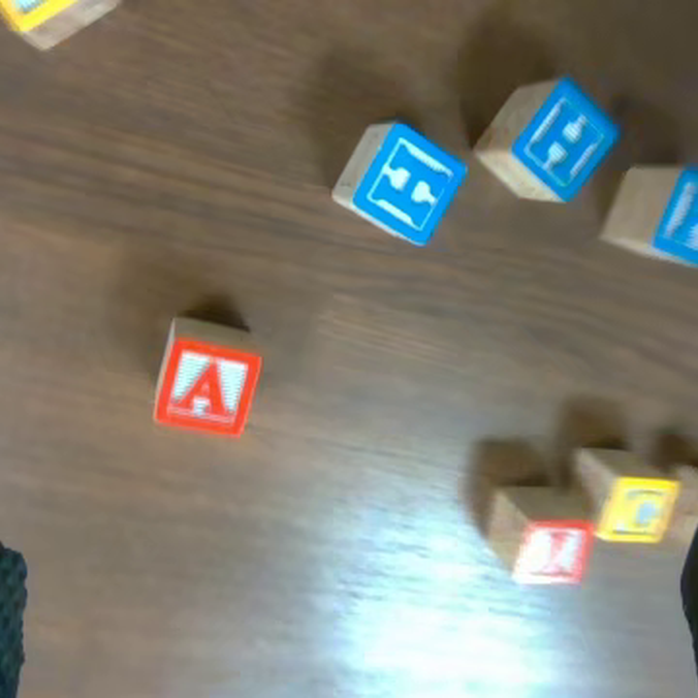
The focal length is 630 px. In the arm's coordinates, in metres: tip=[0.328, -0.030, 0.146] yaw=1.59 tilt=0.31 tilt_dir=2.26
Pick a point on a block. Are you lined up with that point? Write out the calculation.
Block: at (208, 380)
Spot straight below the gripper: (242, 358)
Error right in the picture ~ -0.012 m
Error up in the picture ~ -0.007 m
Picture right, in the arm's axes = (cos(yaw), sin(yaw)) = (cos(1.59), sin(1.59)) = (-0.019, 1.000)
Picture up, in the arm's axes = (-sin(yaw), cos(yaw)) = (-1.000, -0.019)
Move = error right * picture right + error up * picture up = -0.012 * (-0.019, 1.000) + (-0.007) * (-1.000, -0.019) = (0.007, -0.012) m
New position = tip + move = (0.328, -0.030) + (0.007, -0.012) = (0.335, -0.042) m
Length of the move = sqrt(0.007**2 + (-0.012)**2) = 0.014 m
Lined up (within 0.02 m)? 0.014 < 0.02, so yes
